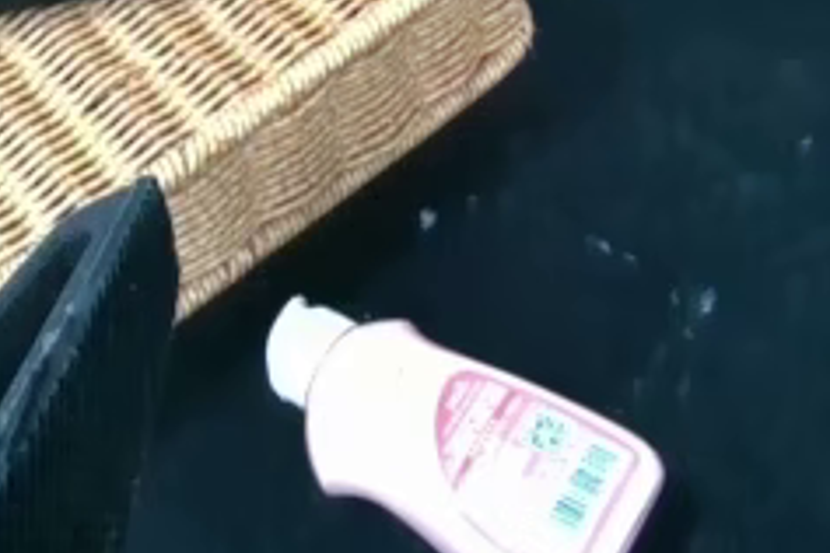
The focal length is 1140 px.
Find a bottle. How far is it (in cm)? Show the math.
Position in the image: (502, 470)
Edge pixels: (267, 369), (624, 548)
Apparent size = √((624 - 267)² + (548 - 369)²) = 399 px
Actual size ≈ 10.9 cm
Distance = focal length × actual size / apparent size = 1140 × 10.9 / 399 = 31.1 cm
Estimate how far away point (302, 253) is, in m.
0.355
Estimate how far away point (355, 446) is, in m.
0.298
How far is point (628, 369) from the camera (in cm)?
33.4
